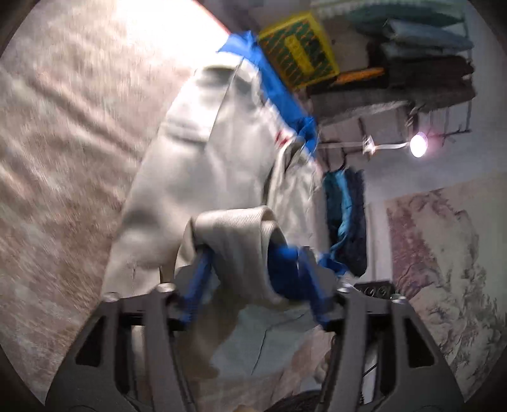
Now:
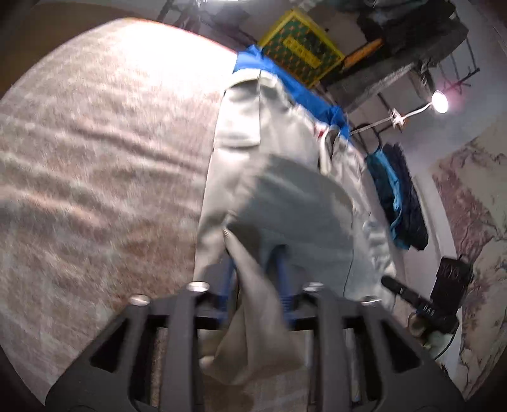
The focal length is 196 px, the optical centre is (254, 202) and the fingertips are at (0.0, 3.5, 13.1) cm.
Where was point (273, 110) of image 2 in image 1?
[238, 105]
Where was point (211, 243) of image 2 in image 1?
[131, 239]
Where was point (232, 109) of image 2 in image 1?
[193, 93]
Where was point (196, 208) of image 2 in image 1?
[121, 195]
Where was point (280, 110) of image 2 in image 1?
[247, 107]
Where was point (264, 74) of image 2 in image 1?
[245, 65]
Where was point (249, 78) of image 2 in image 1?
[226, 65]
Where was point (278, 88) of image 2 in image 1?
[253, 84]
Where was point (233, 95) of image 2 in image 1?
[201, 78]
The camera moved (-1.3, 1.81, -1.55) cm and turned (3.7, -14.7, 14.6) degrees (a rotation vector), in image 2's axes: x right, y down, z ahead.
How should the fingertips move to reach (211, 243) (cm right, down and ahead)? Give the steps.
In image 1: (131, 239)
Lens distortion: too large to triangulate
Estimated depth: about 13.3 cm
Right of the camera = (x - centre x) * depth / focal length = (211 - 254) * 13.3 / 196 = -2.9 cm
Down from the camera = (y - centre y) * depth / focal length = (243 - 202) * 13.3 / 196 = 2.8 cm
Offset = (right, down, depth) - fingertips = (-2.9, 2.8, 13.3) - (0.0, 3.5, 13.1) = (-2.9, -0.7, 0.2) cm
Between the fingers? maybe
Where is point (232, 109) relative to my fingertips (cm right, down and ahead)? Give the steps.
In image 1: (193, 93)
Lens distortion: too large to triangulate
Estimated depth: about 20.3 cm
Right of the camera: about -2.5 cm
Down from the camera: about -10.4 cm
Offset = (right, down, depth) - fingertips = (-2.5, -10.4, 20.3) - (0.0, 3.5, 13.1) = (-2.5, -13.9, 7.2) cm
Between the fingers? no
